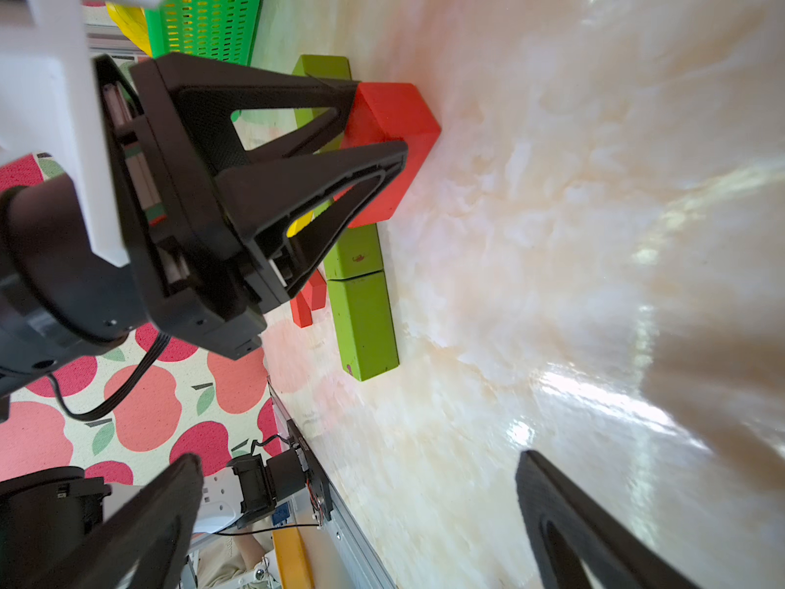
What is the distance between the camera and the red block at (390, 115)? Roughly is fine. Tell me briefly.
Roughly 137 mm from the viewpoint.
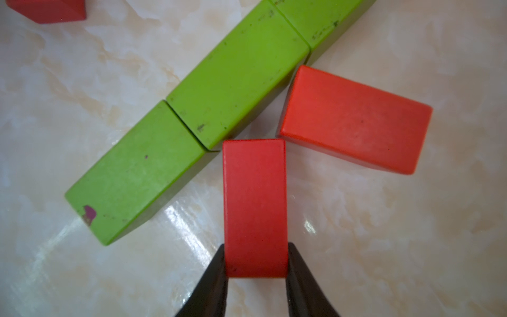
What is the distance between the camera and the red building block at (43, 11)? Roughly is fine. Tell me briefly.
Roughly 102 mm from the viewpoint.
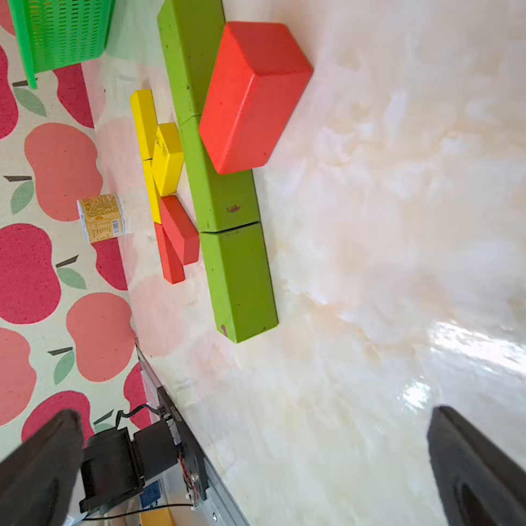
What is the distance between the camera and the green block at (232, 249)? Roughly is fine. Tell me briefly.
Roughly 206 mm from the viewpoint.
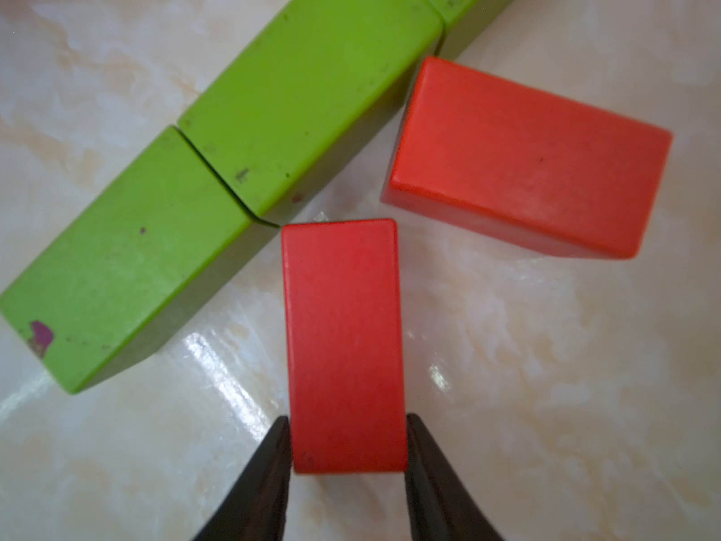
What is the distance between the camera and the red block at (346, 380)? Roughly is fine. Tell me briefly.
Roughly 75 mm from the viewpoint.
